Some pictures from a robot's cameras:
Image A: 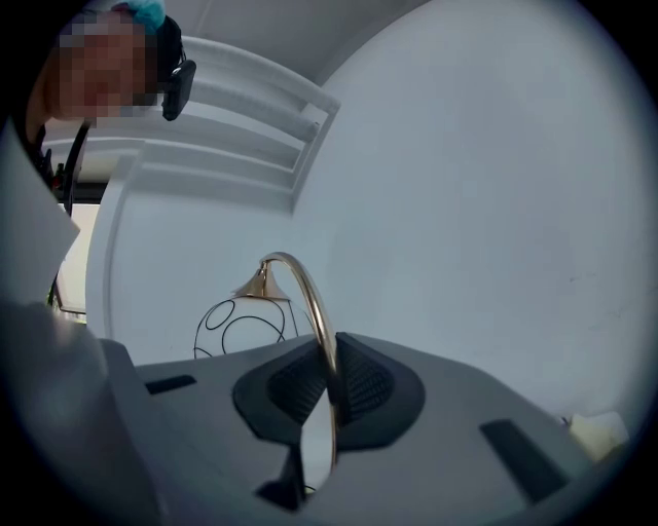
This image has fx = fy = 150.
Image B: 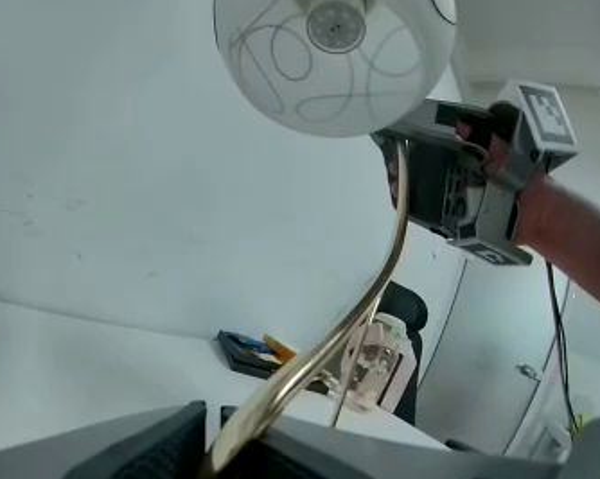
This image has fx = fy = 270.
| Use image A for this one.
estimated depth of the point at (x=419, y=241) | 34.1 cm |
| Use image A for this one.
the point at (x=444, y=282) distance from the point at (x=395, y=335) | 19.3 cm |
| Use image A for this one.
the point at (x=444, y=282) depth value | 29.5 cm |
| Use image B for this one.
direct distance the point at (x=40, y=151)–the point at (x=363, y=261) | 91.0 cm |
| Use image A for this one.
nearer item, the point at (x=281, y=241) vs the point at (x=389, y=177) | the point at (x=389, y=177) |
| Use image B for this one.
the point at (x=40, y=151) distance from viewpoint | 25.1 cm |
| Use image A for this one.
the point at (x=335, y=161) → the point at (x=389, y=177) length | 28.8 cm |
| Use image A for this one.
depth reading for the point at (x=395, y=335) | 38.0 cm |
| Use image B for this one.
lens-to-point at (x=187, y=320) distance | 46.8 cm |
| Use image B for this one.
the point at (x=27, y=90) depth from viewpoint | 22.4 cm |
